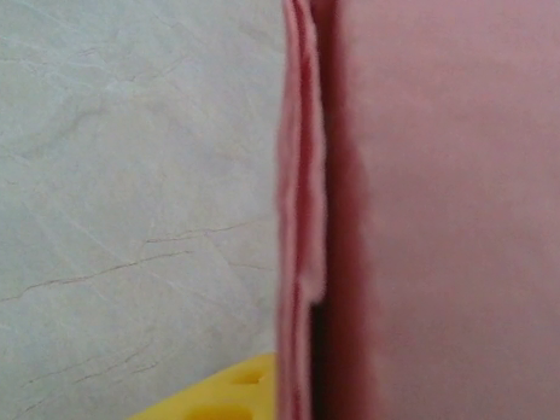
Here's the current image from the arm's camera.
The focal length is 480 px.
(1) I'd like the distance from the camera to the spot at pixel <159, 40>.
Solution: approximately 22.4cm
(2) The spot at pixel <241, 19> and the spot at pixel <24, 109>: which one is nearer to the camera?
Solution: the spot at pixel <24, 109>
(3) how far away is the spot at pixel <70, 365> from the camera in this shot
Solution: approximately 14.9cm
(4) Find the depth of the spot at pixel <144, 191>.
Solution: approximately 19.0cm
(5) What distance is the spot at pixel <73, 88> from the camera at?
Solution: approximately 18.2cm
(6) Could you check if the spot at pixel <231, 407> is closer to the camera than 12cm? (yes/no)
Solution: yes
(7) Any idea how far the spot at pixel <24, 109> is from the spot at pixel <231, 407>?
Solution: approximately 14.0cm
